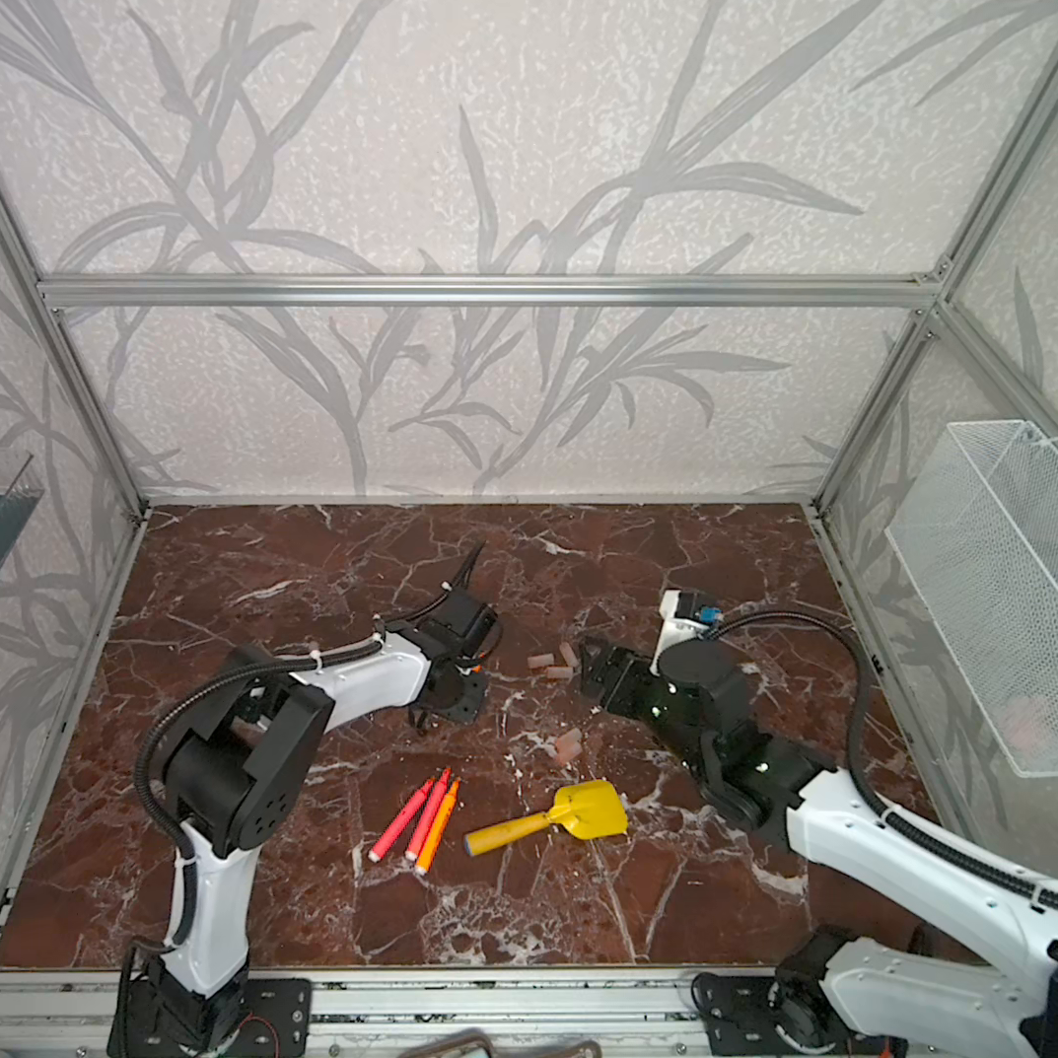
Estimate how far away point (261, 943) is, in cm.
80.3
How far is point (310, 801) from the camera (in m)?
0.908
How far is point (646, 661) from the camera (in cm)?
73.0
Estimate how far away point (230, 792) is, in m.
0.519
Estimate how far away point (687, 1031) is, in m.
0.750
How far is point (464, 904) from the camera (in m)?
0.830
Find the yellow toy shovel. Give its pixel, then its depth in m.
(591, 810), 0.898 m
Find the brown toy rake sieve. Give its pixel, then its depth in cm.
(421, 1057), 72.9 cm
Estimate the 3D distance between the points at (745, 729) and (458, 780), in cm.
40.5
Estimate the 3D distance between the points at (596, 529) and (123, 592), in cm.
76.2
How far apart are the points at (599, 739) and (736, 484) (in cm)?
56.9
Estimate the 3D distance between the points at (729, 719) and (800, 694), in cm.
47.1
